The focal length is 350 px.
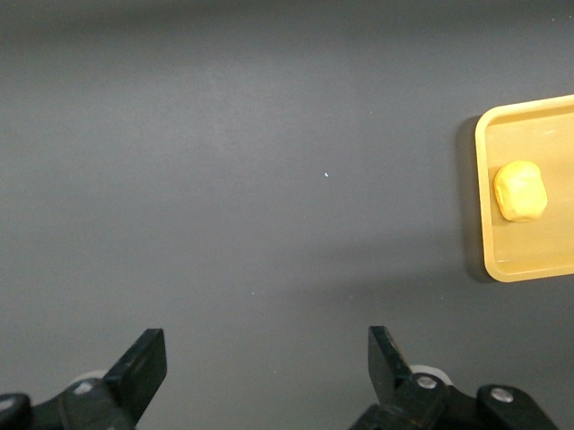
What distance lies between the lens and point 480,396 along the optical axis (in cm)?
9.8

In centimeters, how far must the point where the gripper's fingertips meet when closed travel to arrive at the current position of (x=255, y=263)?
40.2

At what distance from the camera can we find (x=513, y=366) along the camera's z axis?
0.578 meters

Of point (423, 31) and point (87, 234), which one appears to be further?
point (87, 234)

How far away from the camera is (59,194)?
1.821ft

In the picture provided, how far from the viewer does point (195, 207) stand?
21.75 inches

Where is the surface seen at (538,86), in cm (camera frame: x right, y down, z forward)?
(37.0, -19.7, 51.3)

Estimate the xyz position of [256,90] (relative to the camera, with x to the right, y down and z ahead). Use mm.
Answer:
(-50, -195, 524)

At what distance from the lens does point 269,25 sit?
0.510 metres

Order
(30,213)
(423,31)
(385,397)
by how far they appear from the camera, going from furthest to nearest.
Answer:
(30,213), (423,31), (385,397)

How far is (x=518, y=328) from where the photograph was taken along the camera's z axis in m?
0.568

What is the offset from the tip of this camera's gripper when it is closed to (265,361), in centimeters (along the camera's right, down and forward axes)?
(-3.2, 18.0, 42.4)

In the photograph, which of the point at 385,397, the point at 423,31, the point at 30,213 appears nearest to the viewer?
the point at 385,397

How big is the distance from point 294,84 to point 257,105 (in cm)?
6.3

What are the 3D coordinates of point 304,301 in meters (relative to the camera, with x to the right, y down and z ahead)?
(0.024, 0.136, 0.571)

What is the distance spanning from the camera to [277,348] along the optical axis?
584 mm

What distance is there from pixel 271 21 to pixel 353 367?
0.566m

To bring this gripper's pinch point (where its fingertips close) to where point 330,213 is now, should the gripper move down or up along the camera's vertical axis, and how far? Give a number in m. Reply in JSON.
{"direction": "up", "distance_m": 0.070}

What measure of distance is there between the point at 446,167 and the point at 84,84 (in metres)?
0.570

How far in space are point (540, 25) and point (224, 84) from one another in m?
0.468

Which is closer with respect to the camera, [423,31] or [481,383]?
[423,31]

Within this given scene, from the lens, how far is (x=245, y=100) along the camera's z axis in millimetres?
527

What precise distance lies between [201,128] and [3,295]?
1.451ft

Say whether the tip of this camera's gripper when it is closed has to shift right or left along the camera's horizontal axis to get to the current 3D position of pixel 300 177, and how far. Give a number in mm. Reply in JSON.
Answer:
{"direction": "right", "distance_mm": 28}

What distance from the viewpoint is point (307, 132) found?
1.743 feet

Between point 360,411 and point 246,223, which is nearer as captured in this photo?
point 246,223

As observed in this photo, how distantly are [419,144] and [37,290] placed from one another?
668mm
